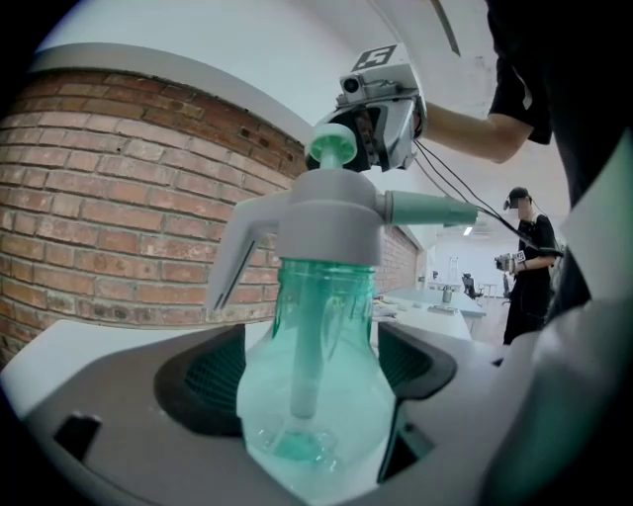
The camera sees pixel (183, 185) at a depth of 295 mm.
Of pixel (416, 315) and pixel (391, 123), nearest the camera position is pixel (391, 123).
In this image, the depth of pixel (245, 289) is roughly 428 mm.
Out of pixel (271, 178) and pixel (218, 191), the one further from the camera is pixel (271, 178).
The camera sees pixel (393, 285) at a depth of 1456 mm.
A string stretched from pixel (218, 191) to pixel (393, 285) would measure 1640 mm.
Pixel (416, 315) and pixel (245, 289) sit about 749 mm from each other.
